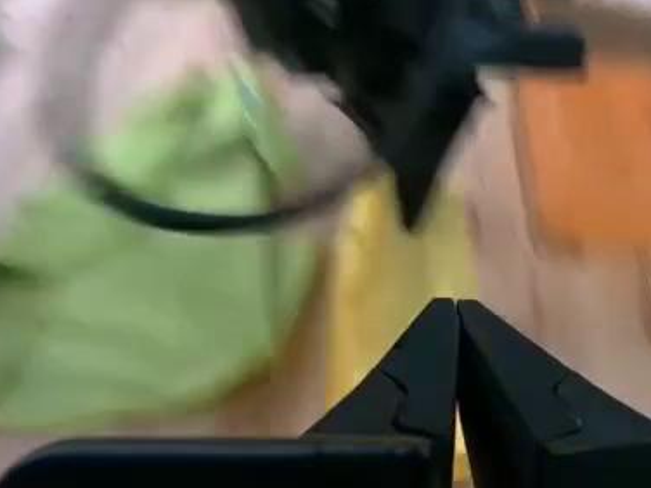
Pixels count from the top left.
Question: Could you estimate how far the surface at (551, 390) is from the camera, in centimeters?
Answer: 6.5 cm or so.

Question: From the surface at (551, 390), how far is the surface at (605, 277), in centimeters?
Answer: Looks like 33.2 cm.

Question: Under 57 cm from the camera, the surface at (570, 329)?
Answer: yes

